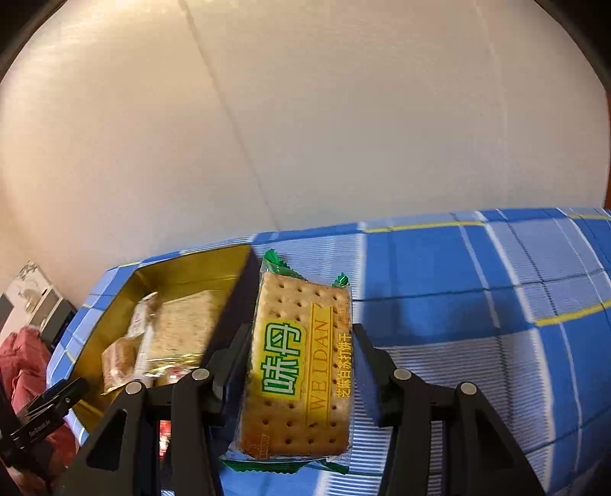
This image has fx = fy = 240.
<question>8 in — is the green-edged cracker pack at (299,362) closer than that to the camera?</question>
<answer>Yes</answer>
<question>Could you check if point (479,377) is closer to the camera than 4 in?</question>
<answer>No</answer>
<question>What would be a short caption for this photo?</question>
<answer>Gripper holding a cracker pack</answer>
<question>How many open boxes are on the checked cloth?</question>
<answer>One</answer>
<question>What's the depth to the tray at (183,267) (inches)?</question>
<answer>That's 13.5 in.</answer>
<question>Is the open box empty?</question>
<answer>No, it has packets inside</answer>
